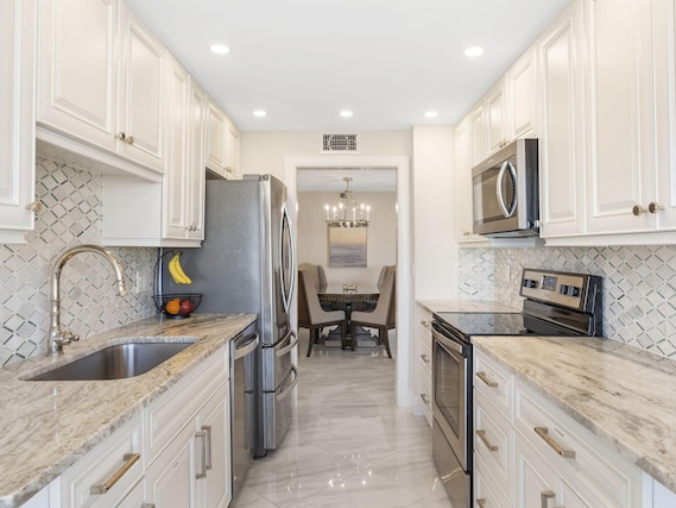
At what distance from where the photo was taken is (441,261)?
347 centimetres

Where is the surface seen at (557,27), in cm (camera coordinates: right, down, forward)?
(96, -99, 185)

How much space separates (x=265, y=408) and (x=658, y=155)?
241 centimetres

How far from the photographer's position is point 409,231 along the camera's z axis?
3.62 meters

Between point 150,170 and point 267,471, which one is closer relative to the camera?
point 150,170

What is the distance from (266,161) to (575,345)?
9.04ft

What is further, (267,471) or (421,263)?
(421,263)

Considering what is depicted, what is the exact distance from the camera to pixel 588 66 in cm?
160

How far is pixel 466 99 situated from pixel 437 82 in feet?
1.23

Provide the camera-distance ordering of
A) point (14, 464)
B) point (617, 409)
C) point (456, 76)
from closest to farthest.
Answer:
point (14, 464), point (617, 409), point (456, 76)

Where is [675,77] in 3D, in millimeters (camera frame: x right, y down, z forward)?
(938, -488, 1168)

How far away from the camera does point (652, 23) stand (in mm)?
1250

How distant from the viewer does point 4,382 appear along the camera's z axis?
4.27ft

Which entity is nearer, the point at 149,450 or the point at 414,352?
the point at 149,450

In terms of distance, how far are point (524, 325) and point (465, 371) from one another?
566 millimetres

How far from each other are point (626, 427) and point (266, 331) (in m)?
2.06

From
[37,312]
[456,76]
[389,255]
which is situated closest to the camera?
[37,312]

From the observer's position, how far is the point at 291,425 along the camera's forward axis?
128 inches

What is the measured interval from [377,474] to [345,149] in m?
2.49

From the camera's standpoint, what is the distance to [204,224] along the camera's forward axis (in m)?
2.72

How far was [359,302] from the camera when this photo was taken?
584cm

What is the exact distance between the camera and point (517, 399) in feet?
4.87

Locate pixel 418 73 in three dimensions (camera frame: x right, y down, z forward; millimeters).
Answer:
(478, -1067, 2504)
